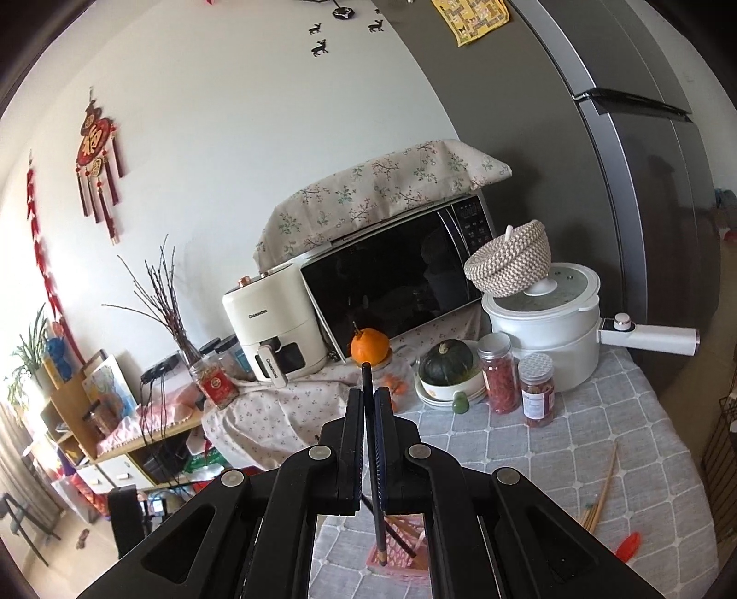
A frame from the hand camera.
What is the depth value of the point at 488,140? Round it. Answer in a sentence. -> Along the camera's viewing axis, the point at 488,140 is 0.65 metres out.
Find out if the point at 523,198 is farther than 0.3 metres from the camera -> yes
Estimate depth: the point at 426,263. Round it. Answer in a sentence. -> In camera coordinates, the point at 426,263 has a depth of 0.63 metres.
Which lies at the greater depth: the point at 359,548 or the point at 494,173? Answer in a sentence. -> Comparing how far the point at 359,548 and the point at 494,173 are from the camera, the farther is the point at 494,173.
What's the z-distance of the point at 452,243 from the camera? Round it. Answer in a sentence. -> The distance from the camera to the point at 452,243 is 0.62 metres.
What's the camera's distance to the point at 289,219? Round it. Answer in a sentence. -> From the viewpoint of this photo, the point at 289,219 is 0.54 metres away.
How long would a straight line from the point at 488,140 to the point at 426,263 be? Round it. Answer in a sentence. -> The actual distance between the point at 488,140 and the point at 426,263 is close to 0.45 metres.
